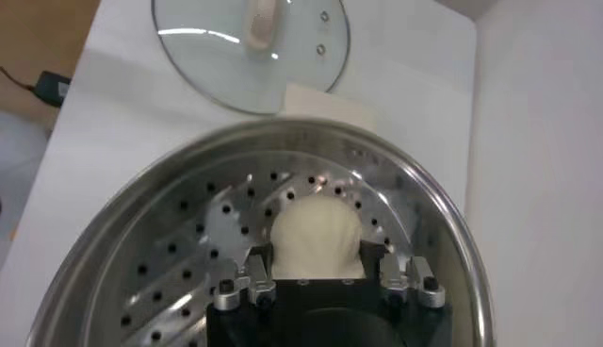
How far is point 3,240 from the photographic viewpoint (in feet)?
2.34

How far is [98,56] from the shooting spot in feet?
1.24

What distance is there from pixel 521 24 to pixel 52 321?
71.4 cm

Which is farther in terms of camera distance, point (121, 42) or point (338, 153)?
point (121, 42)

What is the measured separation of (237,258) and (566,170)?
44.7 cm

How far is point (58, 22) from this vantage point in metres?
1.05

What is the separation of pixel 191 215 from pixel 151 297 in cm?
6.6

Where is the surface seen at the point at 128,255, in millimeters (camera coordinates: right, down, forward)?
(-129, 56, 227)

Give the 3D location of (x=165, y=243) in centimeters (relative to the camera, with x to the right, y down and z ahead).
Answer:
(-10.6, 4.9, 23.7)

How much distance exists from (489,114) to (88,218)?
2.051ft

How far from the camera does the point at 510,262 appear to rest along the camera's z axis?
45.1 cm

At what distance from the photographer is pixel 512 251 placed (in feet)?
1.49

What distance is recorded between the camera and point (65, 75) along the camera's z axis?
1040mm

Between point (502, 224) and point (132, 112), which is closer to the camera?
point (132, 112)

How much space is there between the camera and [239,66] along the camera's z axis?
431 millimetres

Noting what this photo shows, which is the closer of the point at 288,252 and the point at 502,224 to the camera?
the point at 288,252

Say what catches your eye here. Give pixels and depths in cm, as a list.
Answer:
- baozi (316, 235): 22.7 cm

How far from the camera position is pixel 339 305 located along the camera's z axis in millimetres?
149
